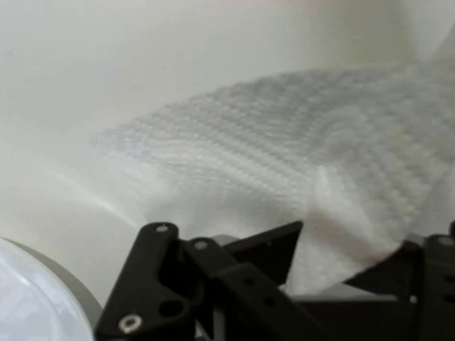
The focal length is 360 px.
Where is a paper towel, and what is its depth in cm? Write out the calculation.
Location: (319, 131)
Edge pixels: (308, 71), (374, 263)
Size in pixels = √((374 - 308)² + (263 - 71)²) = 203 px
Real size ≈ 9.2 cm
Depth = focal length × real size / size in pixels = 360 × 9.2 / 203 = 16.3 cm
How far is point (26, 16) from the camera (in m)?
0.176
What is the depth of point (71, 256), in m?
0.225
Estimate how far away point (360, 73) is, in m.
0.169
